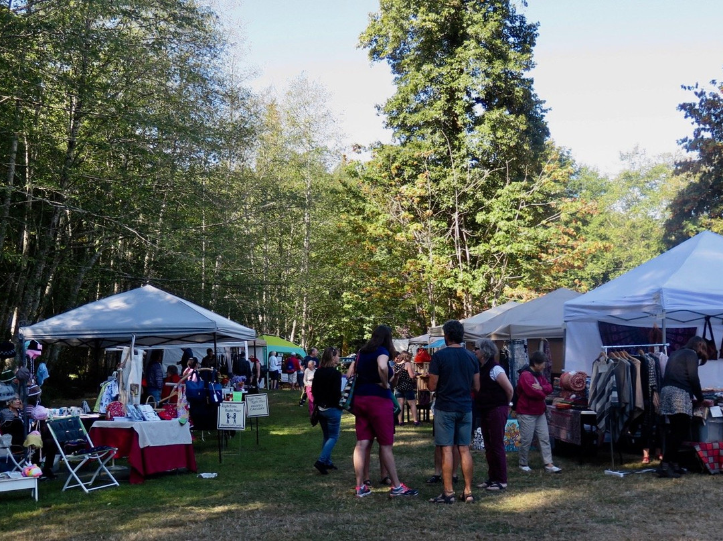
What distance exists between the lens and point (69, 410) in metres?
10.2

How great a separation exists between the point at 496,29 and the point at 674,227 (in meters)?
12.8

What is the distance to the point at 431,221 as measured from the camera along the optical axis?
24906mm

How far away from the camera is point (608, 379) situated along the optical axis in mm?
8898

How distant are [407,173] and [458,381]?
1915 cm

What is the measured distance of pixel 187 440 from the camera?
31.4 ft

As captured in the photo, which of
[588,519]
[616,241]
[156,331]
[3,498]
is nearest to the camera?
[588,519]

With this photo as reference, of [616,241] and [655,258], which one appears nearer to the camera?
[655,258]

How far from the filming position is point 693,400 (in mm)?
8375

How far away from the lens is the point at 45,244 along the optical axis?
17.6 m

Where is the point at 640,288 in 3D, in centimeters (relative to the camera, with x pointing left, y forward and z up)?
(-374, 1025, -24)

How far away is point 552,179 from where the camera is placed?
2566cm

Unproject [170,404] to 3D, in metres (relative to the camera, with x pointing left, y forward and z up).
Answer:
(2.73, 10.95, -1.92)

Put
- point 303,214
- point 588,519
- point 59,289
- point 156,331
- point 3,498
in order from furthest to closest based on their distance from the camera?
point 303,214
point 59,289
point 156,331
point 3,498
point 588,519

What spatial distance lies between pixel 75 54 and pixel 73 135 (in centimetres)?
233

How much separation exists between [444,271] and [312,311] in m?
15.9

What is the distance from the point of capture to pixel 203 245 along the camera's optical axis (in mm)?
21188

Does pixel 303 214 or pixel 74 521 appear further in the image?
pixel 303 214

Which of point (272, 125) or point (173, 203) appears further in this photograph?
point (272, 125)

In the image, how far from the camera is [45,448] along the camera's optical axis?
9.41 meters

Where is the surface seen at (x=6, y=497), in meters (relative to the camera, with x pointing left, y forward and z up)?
(3.73, 8.06, -2.38)

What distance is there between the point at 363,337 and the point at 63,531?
97.1 ft

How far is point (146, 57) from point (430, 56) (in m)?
11.4
